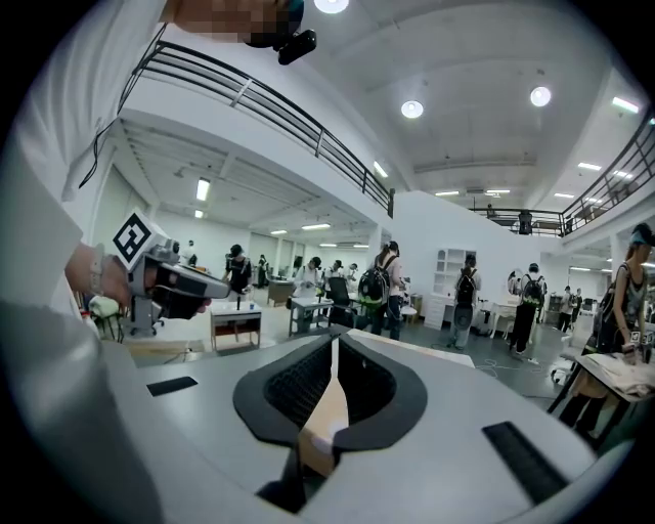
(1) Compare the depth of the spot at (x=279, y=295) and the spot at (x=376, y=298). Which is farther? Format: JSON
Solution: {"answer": "spot at (x=279, y=295)"}
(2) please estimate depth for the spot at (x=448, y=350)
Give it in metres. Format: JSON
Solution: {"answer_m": 1.96}
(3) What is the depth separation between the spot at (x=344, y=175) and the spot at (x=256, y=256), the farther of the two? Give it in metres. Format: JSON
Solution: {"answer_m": 2.09}
